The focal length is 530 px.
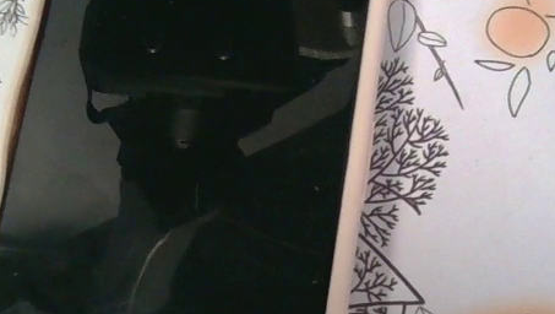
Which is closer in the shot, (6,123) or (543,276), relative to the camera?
(543,276)

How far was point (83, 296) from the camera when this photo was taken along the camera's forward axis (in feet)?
0.347

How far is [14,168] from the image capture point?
0.379 ft

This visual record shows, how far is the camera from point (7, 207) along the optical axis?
114 millimetres

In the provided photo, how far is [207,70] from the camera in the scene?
11.2 centimetres

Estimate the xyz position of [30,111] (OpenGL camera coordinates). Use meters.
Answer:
(-0.053, 0.010, -0.118)

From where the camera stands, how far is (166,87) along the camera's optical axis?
113 mm

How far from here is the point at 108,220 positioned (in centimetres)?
10.8

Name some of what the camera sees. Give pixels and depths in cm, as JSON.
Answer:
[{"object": "phone", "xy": [188, 281], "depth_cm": 10.2}]

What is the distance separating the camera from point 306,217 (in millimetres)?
101

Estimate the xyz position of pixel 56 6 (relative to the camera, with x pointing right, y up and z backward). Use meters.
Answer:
(-0.048, 0.033, -0.122)

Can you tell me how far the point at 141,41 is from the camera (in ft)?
0.383

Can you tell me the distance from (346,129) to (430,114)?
0.064 ft

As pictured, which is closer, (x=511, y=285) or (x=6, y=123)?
(x=511, y=285)

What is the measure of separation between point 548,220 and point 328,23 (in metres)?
0.058

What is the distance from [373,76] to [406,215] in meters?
0.028

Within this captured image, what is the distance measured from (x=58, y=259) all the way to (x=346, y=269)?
2.33 inches
